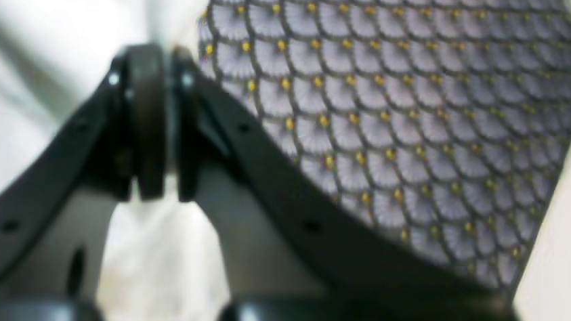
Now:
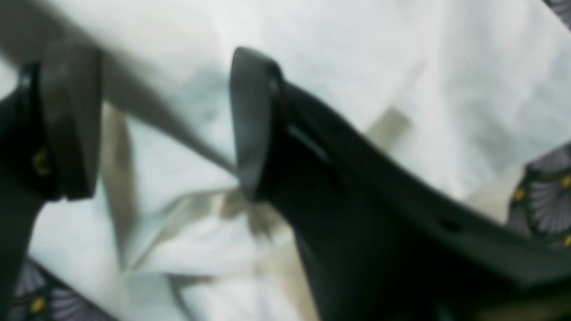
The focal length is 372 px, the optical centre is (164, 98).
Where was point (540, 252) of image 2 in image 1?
on the gripper
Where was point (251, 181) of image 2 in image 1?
on the gripper
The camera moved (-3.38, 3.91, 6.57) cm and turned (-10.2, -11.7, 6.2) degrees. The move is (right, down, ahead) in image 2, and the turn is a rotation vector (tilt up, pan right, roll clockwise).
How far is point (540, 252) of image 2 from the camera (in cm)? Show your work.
In image 1: it moves with the camera, so can't triangulate
Depth by eye ≈ 4.8 cm
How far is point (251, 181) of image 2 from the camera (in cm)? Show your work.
In image 1: it moves with the camera, so can't triangulate
Depth by eye ≈ 9.6 cm
